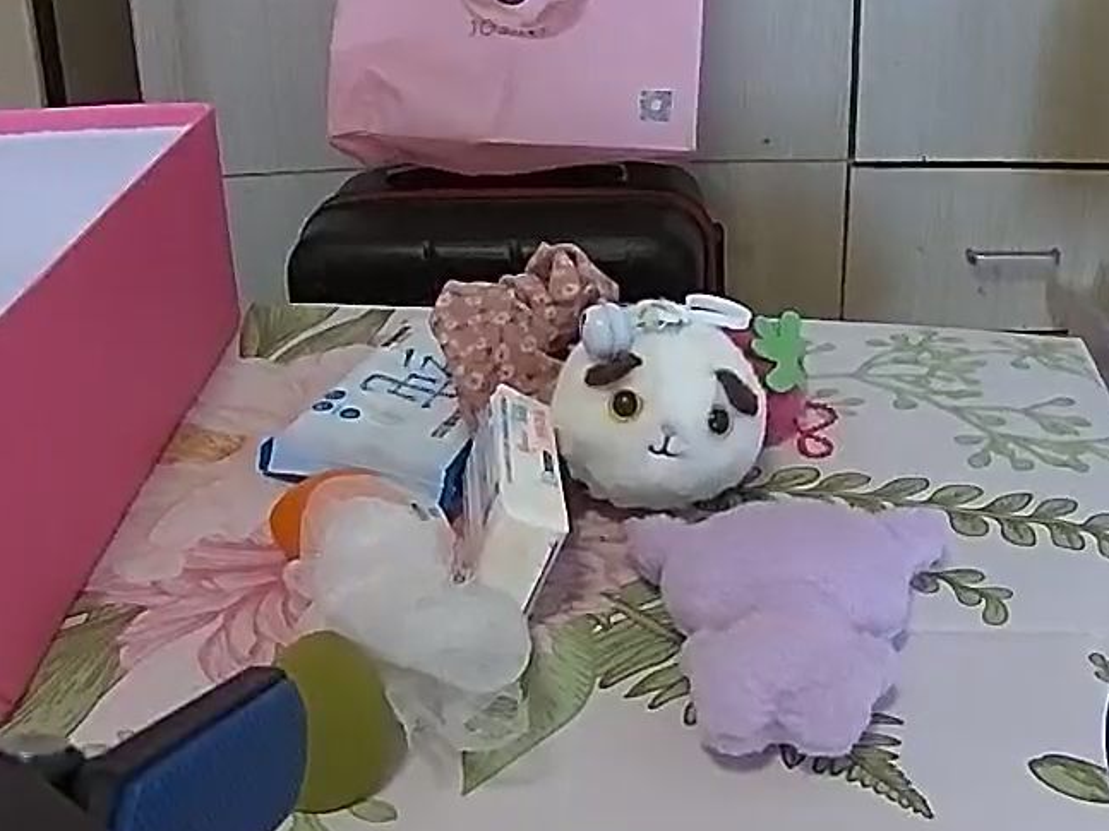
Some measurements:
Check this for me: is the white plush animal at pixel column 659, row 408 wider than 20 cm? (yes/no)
No.
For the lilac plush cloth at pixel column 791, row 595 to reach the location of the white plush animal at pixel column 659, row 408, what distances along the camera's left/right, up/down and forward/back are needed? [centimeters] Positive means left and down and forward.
[+4.0, -5.4, +5.7]
